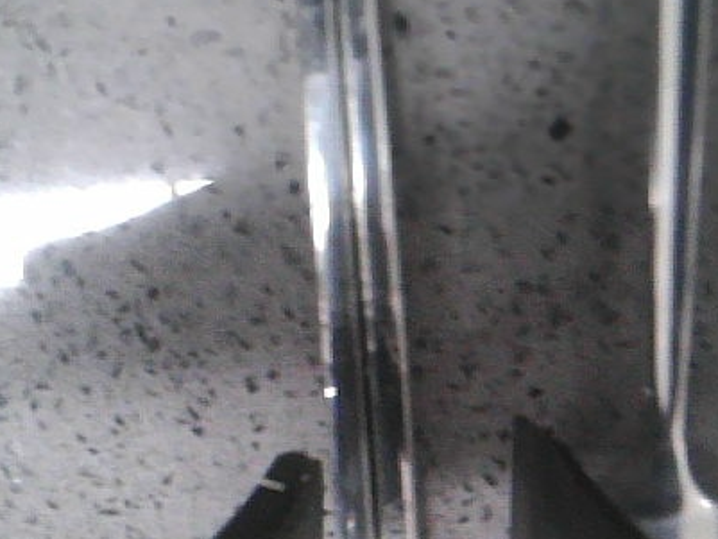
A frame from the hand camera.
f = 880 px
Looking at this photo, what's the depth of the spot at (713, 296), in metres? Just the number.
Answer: 0.136
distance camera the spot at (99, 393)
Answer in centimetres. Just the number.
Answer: 13.6
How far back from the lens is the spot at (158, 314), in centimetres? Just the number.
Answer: 13.3
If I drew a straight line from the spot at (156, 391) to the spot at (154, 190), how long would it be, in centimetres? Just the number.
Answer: 3.1
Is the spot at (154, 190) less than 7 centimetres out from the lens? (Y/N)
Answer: N
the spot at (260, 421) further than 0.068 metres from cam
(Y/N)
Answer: Y
